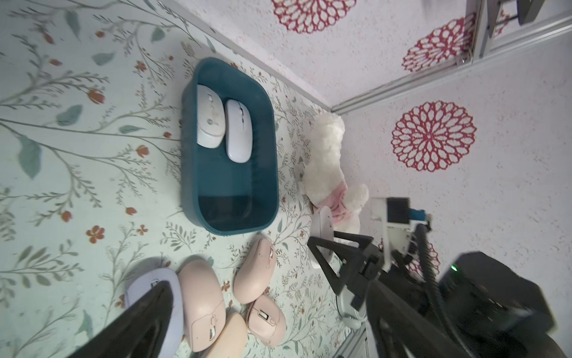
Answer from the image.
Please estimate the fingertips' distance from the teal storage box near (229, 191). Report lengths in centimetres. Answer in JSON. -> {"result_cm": 27.2}
